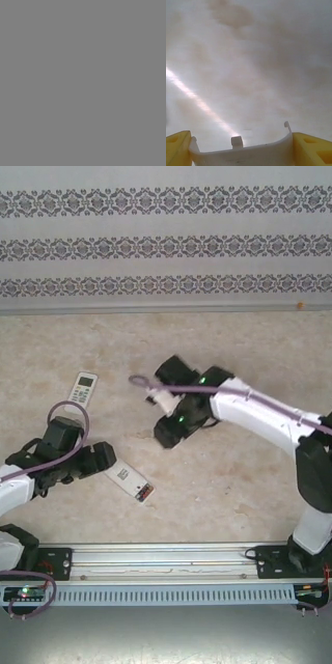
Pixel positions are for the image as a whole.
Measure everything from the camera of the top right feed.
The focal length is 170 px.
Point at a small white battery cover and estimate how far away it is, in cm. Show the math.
Pixel: (242, 157)
Opposite edges: (194, 165), (292, 148)
Size in pixels = √((292 − 194)² + (165 − 148)²) = 99 px
Actual size ≈ 5.1 cm
Distance from the camera = focal length × actual size / size in pixels = 170 × 5.1 / 99 = 8.8 cm
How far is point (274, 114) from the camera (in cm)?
18.6
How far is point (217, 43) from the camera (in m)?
0.179
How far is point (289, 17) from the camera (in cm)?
16.6
